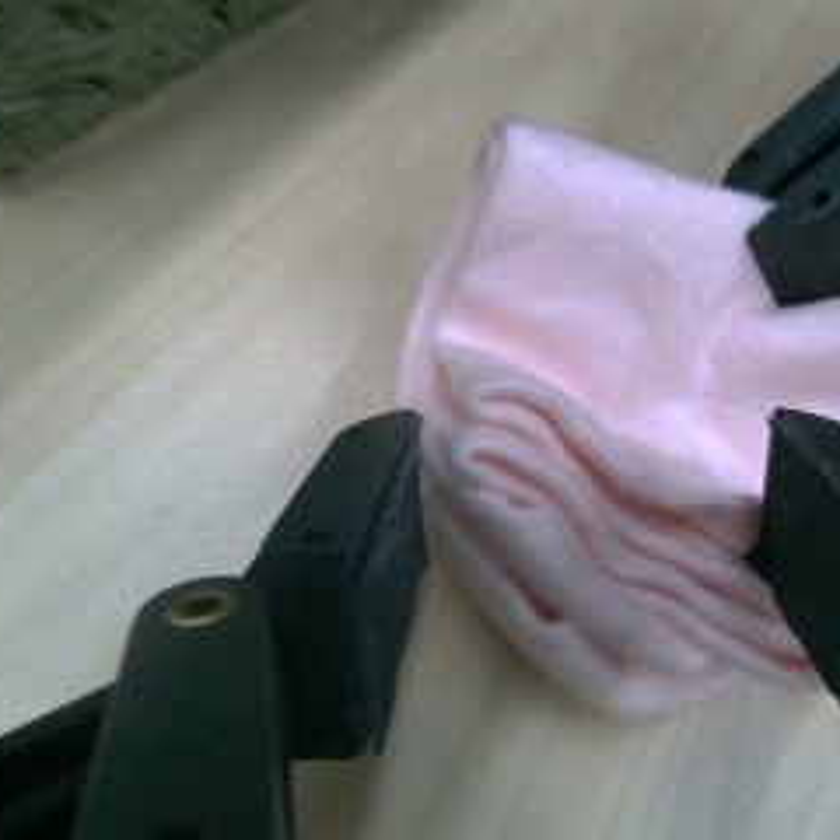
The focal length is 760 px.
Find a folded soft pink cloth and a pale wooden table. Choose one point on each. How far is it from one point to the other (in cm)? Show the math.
Folded soft pink cloth: at (656, 435), depth ≈ 9.8 cm
Pale wooden table: at (96, 351), depth ≈ 11.5 cm
Gap in the image plane ≈ 8.3 cm
Depth gap = 11.5 − 9.8 = 1.7 cm
Total distance = √(gap in the image plane² + depth gap²) = √(8.3² + 1.7²) = 8.5 cm
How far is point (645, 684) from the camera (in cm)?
11.4
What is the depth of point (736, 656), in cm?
9.9
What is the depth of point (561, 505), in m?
0.094
